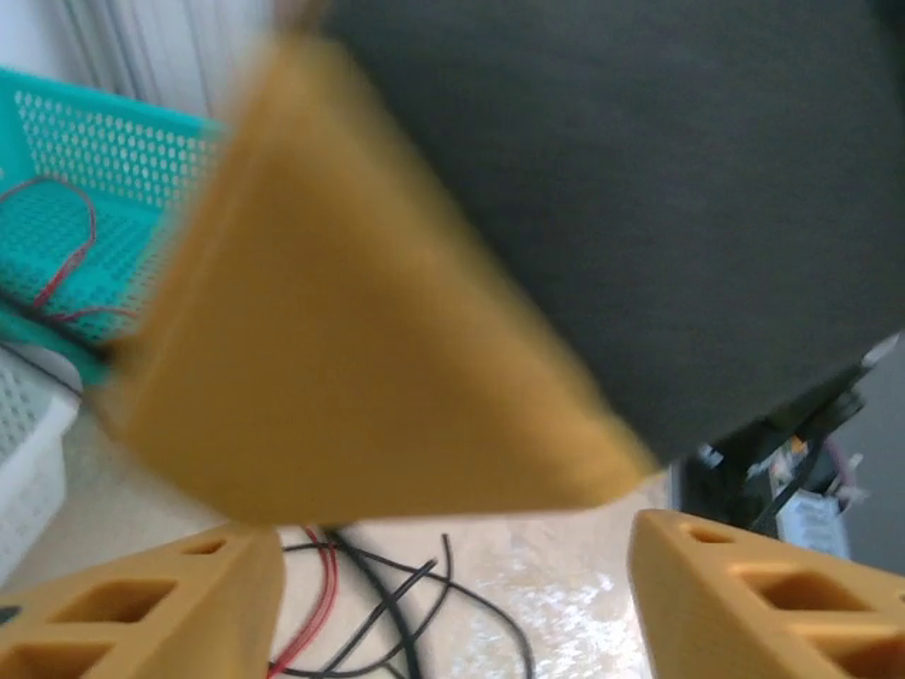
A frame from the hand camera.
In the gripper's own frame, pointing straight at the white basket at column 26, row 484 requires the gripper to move down.
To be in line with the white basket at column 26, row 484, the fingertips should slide 21 centimetres left.
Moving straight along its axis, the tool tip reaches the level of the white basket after 14 centimetres.
